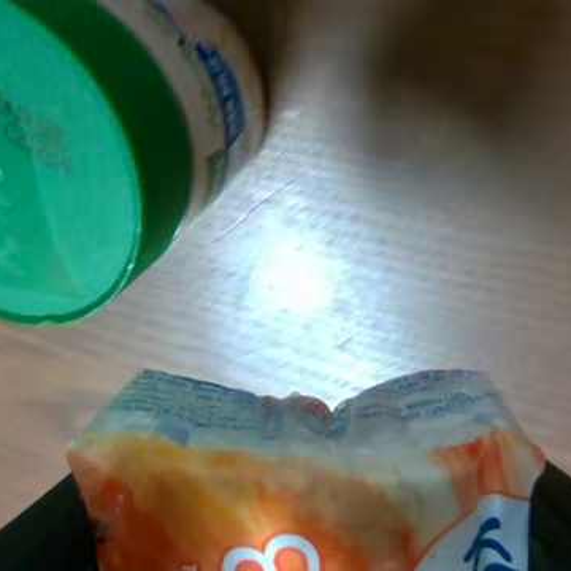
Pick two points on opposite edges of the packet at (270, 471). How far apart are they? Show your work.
Real span ≈ 6.6 cm
Edge pixels: (72, 471), (541, 471)
Span in pixels = 541 - 72 = 469 px
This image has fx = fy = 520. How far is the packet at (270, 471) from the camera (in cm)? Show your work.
Distance = focal length × real span / span in pixels = 520 × 6.6 / 469 = 7.3 cm
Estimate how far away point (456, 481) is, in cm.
6.9
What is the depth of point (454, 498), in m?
0.069
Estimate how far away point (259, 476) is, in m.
0.069
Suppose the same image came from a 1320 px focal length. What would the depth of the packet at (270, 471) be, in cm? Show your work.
Distance = focal length × real span / span in pixels = 1320 × 6.6 / 469 = 18.6 cm
